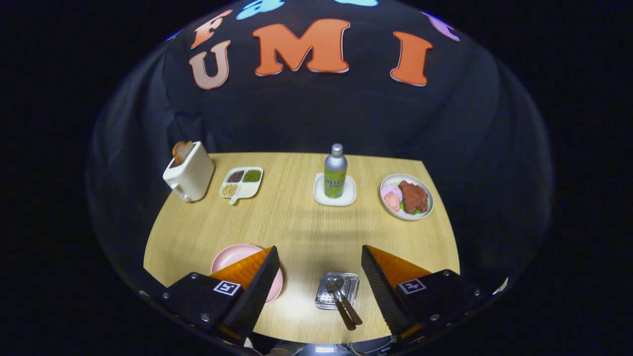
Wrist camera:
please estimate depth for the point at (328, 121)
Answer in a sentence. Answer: From the viewpoint of this photo, the point at (328, 121) is 607 mm away.
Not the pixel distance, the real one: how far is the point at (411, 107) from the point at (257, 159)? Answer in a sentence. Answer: A straight line from the point at (411, 107) to the point at (257, 159) would be 675 mm long.
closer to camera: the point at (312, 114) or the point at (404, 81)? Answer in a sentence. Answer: In this photo, of the point at (312, 114) and the point at (404, 81), the one closer to the camera is the point at (404, 81).
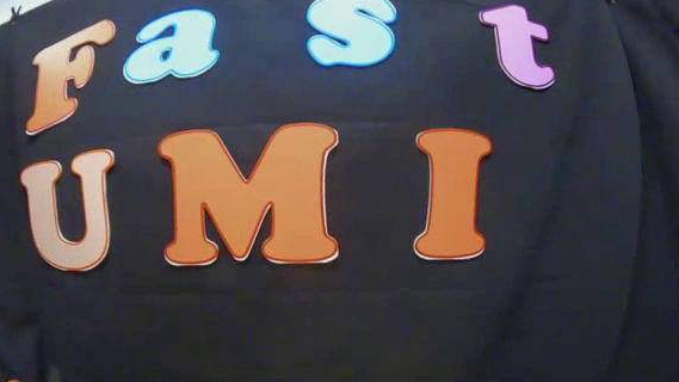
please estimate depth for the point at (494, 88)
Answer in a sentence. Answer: From the viewpoint of this photo, the point at (494, 88) is 749 mm away.
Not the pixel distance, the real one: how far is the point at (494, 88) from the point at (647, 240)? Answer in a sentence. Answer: A straight line from the point at (494, 88) to the point at (647, 240) would be 522 mm long.
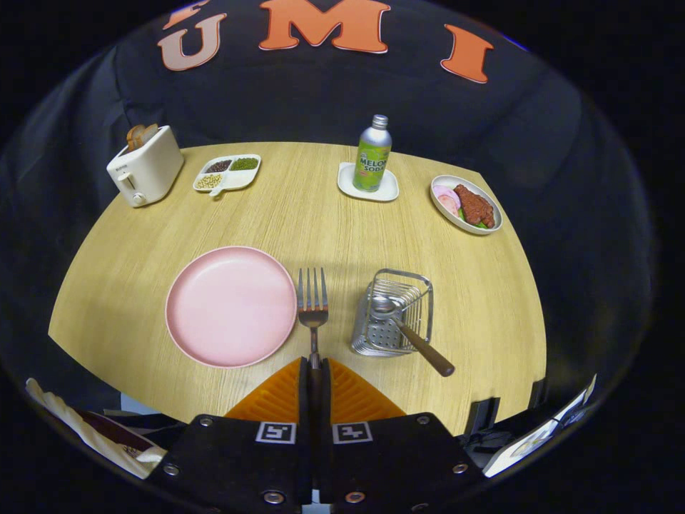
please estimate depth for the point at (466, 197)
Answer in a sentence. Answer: From the viewpoint of this photo, the point at (466, 197) is 478 mm away.
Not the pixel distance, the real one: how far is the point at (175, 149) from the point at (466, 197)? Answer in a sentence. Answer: A straight line from the point at (175, 149) to the point at (466, 197) would be 750 mm long.
